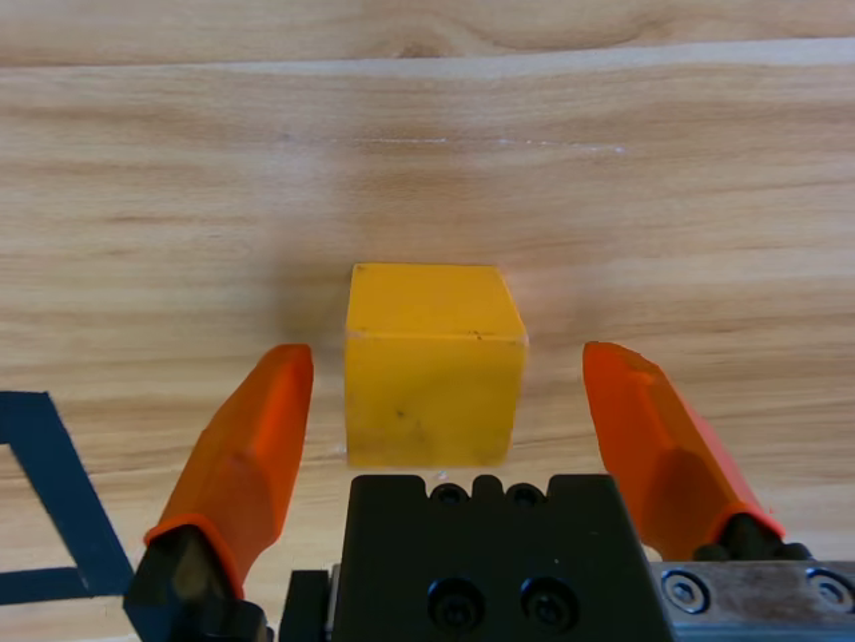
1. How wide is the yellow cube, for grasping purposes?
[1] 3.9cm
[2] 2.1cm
1
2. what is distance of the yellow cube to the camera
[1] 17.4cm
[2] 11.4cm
2
